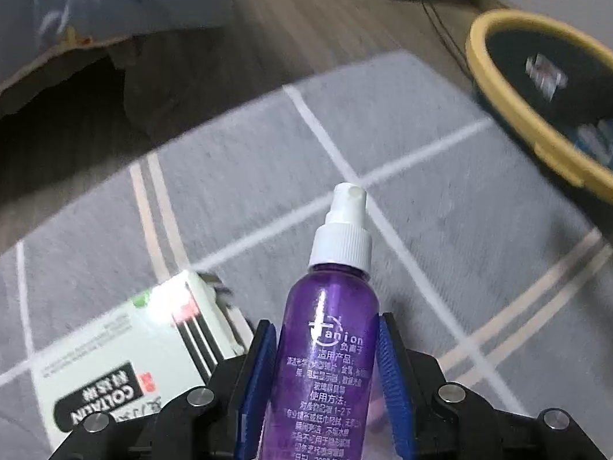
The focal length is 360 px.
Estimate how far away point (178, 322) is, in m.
0.165
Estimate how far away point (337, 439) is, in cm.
9.0
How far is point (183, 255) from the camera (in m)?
0.201
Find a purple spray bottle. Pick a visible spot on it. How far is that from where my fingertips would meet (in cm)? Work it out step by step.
Where the fingertips would meet: pixel (327, 333), depth: about 13.1 cm
Purple spray bottle: pixel (319, 402), depth: about 9.3 cm
Forward = object depth - fingertip depth = 9.3 - 13.1 = -3.8 cm
Right of the fingertips: about -0.2 cm
Down from the fingertips: about 1.1 cm
Straight-line distance = sqrt(forward^2 + right^2 + down^2) = sqrt((-3.8)^2 + (-0.2)^2 + 1.1^2) = 4.0 cm
